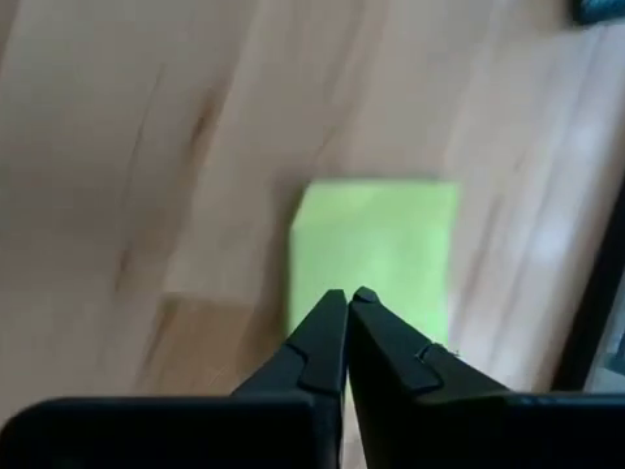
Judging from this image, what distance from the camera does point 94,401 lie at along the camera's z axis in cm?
3.5

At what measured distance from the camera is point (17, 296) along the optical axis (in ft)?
0.28

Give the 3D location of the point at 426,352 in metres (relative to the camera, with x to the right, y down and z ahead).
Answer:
(0.020, 0.020, 0.073)

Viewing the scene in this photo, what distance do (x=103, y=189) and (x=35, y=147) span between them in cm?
1.5

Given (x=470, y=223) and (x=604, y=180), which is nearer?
(x=470, y=223)

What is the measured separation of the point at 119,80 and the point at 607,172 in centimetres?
27.7

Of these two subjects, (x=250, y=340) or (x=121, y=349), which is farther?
(x=250, y=340)

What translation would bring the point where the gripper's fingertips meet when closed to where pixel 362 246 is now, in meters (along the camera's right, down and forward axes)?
(0.007, -0.015, 0.034)

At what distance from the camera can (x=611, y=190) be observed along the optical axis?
0.27 m

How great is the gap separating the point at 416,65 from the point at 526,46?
0.227 ft

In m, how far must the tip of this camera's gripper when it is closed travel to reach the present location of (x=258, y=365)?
0.04

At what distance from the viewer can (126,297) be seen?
99 millimetres

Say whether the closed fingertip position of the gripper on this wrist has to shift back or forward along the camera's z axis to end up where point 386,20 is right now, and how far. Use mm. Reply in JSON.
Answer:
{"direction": "forward", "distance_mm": 19}

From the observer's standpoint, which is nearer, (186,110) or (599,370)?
(186,110)

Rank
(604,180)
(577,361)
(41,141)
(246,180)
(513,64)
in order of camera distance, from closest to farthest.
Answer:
(41,141)
(246,180)
(513,64)
(604,180)
(577,361)

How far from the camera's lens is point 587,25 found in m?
0.20

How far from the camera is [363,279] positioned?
14.7 cm

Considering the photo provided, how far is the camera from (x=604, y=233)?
27.7 centimetres

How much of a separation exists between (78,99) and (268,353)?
84mm

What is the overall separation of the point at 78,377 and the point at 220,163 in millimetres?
60

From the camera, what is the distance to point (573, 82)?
0.21 meters

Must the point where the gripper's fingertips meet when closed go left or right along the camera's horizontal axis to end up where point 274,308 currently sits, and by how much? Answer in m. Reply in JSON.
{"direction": "left", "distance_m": 0.022}

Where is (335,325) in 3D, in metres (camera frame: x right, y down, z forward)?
(0.004, 0.018, 0.084)

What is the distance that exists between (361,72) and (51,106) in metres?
0.08

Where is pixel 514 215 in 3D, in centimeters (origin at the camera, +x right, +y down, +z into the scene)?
(9.6, -0.9, 20.1)

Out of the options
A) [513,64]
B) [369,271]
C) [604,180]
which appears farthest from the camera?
[604,180]

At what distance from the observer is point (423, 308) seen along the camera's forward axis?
6.77 inches
